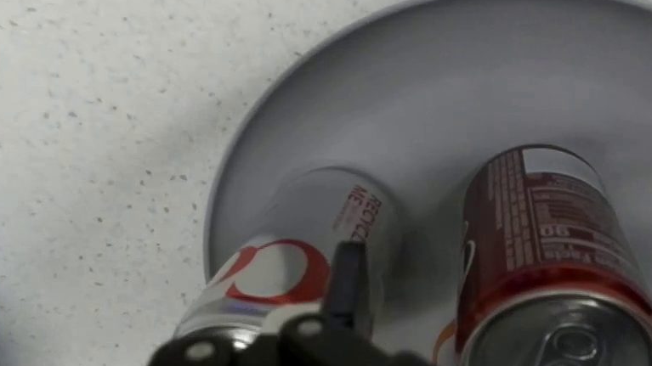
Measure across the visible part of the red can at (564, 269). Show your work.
Physical span: about 4.8 cm
Edges: (465, 274), (637, 267)
Apparent span = sqrt((637 - 465)^2 + (274 - 267)^2) = 172 px
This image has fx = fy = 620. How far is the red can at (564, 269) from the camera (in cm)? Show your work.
Distance = focal length * physical span / apparent span = 620 * 4.8 / 172 = 17.3 cm
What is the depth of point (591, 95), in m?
0.233
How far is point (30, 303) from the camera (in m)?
0.316
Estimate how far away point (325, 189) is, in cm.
23.8
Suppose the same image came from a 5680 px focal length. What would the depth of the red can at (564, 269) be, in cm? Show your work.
Distance = focal length * physical span / apparent span = 5680 * 4.8 / 172 = 158.5 cm
